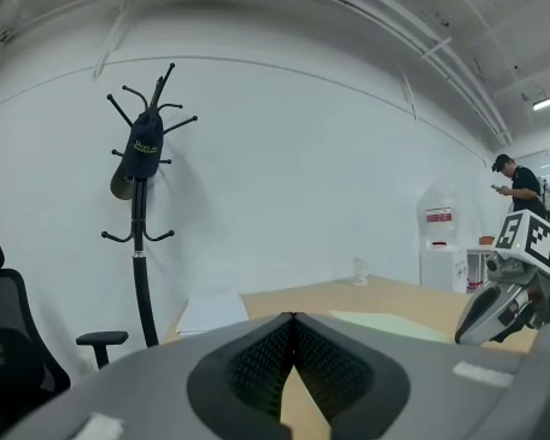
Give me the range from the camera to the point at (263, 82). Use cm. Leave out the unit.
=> 95.4
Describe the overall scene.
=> This is a wide-angle view of a white-walled room, with a gripper's dark jaws at the bottom of the frame over a light wood-coloured table. A black coat stand with a dark cap on it and a black office chair are on the left. On the right are a water dispenser, another robotic device with black-and-white markers, and a person in dark clothes standing in the background.
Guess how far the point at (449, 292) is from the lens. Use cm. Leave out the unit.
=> 49.6
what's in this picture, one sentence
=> A gripper's view of a table in a white room, with a coat stand and office chair on the left and a person, water dispenser and marker-covered device on the right.
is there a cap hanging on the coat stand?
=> Yes, a dark cap is hanging on it.
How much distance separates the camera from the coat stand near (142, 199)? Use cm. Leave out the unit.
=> 58.6
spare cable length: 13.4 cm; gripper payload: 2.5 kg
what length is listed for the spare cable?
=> The spare cable is listed as 13.4 cm long.
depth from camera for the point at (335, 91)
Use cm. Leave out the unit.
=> 109.4
